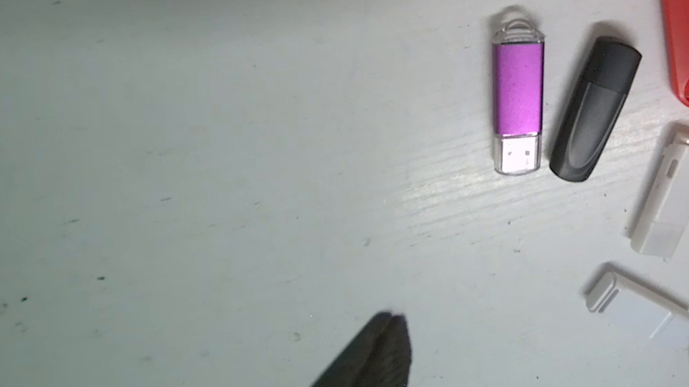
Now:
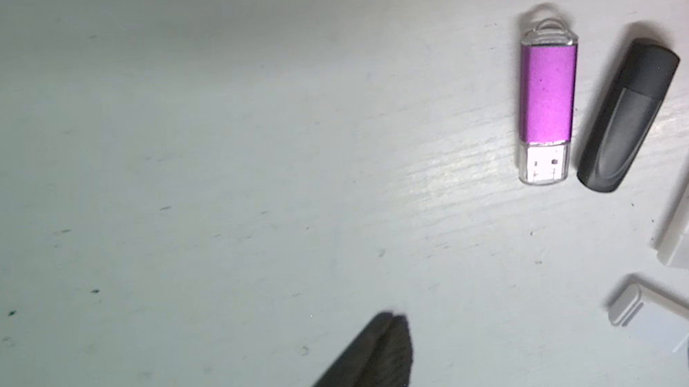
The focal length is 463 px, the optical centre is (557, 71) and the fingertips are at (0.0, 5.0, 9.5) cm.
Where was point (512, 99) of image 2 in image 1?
[486, 94]
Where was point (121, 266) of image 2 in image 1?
[125, 254]
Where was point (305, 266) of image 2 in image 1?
[296, 254]
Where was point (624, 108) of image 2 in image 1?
[591, 101]
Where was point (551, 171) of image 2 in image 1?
[524, 161]
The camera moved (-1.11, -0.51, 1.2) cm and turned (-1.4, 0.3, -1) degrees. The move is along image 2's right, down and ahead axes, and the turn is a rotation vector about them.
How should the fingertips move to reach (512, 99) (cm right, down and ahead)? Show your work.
Same point in image 1: (486, 94)
Lens distortion: small
With the camera's turn undone = (486, 94) rotated by (1.4, -0.3, 1) degrees = (483, 81)
Parallax in x = 483 − 512 = -29 px
Pixels from centre = 483 − 557 = -74 px
Depth = (focal length × move right − pixels from centre × move ahead) / parallax = (463 × (-1.11) − (-74) × 1.2) / (-29) = (-513.93 − (-88.8)) / (-29) = -425.13 / (-29) = 14.7 cm
Right of the camera = (x − centre x) × depth / focal length = (512 − 557) × 14.7 / 463 = -1.4 cm
Down from the camera = (y − centre y) × depth / focal length = (99 − 71) × 14.7 / 463 = 0.9 cm
Offset = (right, down, depth) − fingertips = (-1.4, 0.9, 14.7) − (0.0, 5.0, 9.5) = (-1.4, -4.1, 5.2) cm
Between the fingers? no
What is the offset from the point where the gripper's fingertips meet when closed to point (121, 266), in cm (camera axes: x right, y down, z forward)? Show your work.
Same point in image 1: (125, 254)
Lens distortion: small
With the camera's turn undone = (125, 254) rotated by (1.4, -0.3, 1) degrees = (121, 234)
Parallax in y = 234 − 266 = -32 px
Pixels from centre = 234 − 71 = 163 px
Depth = (focal length × move down − pixels from centre × move ahead) / parallax = (463 × (-0.51) − 163 × 1.2) / (-32) = (-236.13 − 195.6) / (-32) = -431.73 / (-32) = 13.5 cm
Right of the camera ≈ -12.8 cm
Down from the camera ≈ 5.3 cm
Offset = (right, down, depth) − fingertips = (-12.8, 5.3, 13.5) − (0.0, 5.0, 9.5) = (-12.8, 0.3, 4.0) cm
Between the fingers? no
